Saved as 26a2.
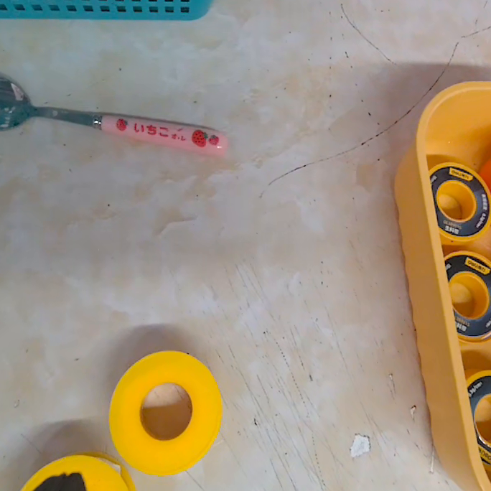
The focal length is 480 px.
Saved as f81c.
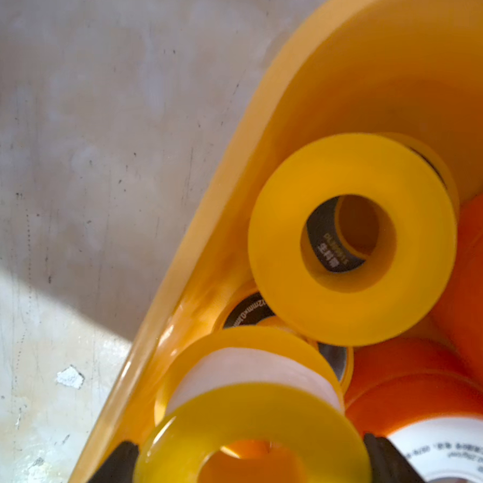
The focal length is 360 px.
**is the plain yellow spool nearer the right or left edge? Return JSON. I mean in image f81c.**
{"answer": "right"}

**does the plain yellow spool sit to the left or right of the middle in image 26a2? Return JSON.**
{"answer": "left"}

